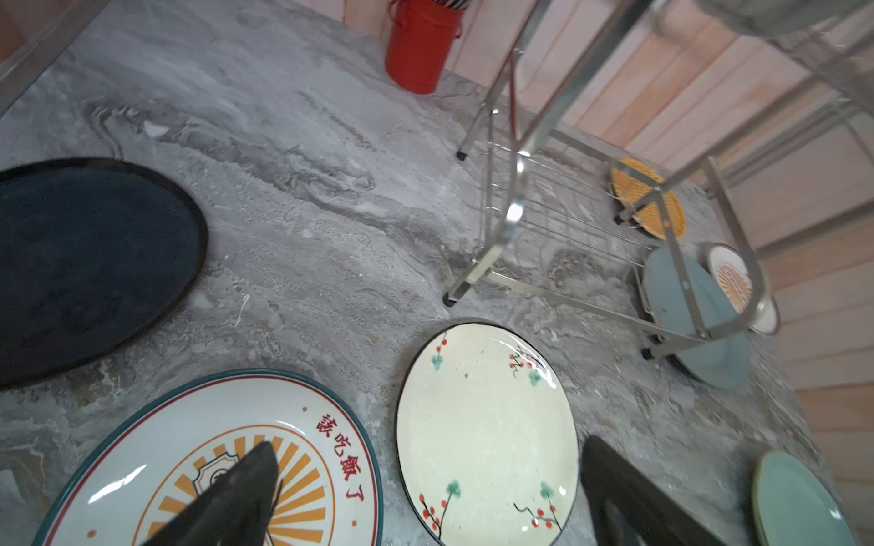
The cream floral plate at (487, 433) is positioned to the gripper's right.
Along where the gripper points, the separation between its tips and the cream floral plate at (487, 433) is 0.15 metres.
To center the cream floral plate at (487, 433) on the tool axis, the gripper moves 0.06 metres right and 0.17 metres down.
